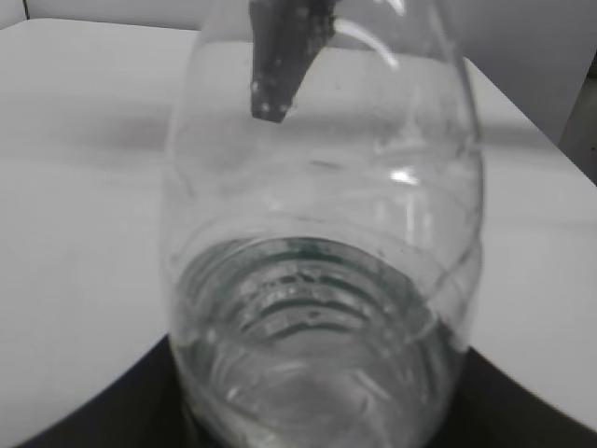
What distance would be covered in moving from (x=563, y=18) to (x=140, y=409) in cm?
72.4

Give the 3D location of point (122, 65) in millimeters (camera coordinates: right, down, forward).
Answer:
(-184, -149, 482)

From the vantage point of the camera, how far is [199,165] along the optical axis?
0.328 m

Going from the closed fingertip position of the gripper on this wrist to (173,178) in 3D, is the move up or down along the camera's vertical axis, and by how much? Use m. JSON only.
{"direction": "up", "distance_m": 0.056}

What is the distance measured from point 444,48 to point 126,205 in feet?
1.634

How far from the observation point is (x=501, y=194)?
317mm

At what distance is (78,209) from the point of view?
26.9 cm

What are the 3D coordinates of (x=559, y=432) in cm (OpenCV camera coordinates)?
(3.9, 3.3, 6.8)

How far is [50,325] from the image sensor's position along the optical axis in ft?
0.645

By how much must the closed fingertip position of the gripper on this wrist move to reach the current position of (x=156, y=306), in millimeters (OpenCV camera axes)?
(-68, 9, 91)

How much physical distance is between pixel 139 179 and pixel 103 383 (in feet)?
0.506

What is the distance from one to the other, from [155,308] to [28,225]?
99 millimetres

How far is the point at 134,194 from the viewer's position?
285 mm

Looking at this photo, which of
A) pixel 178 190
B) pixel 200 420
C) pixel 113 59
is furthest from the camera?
pixel 113 59

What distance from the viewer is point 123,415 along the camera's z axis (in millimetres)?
74

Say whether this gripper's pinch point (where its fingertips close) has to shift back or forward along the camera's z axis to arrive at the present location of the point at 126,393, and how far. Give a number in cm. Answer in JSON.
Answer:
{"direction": "back", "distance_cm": 3.9}

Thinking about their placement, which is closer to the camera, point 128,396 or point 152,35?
point 128,396

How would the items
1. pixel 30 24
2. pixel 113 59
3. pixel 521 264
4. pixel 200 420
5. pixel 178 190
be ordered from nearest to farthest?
1. pixel 200 420
2. pixel 521 264
3. pixel 178 190
4. pixel 113 59
5. pixel 30 24

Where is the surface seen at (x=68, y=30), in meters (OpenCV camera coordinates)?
(-0.285, -0.221, 0.574)

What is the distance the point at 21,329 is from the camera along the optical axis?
19.4cm

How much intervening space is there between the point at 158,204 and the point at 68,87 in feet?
0.723

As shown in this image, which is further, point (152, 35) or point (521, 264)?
point (152, 35)

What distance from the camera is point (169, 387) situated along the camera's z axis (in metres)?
0.085

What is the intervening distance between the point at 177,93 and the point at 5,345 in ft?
0.962

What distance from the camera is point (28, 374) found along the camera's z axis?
17.5cm

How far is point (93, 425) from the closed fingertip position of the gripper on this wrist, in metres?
0.059

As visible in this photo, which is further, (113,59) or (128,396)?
(113,59)
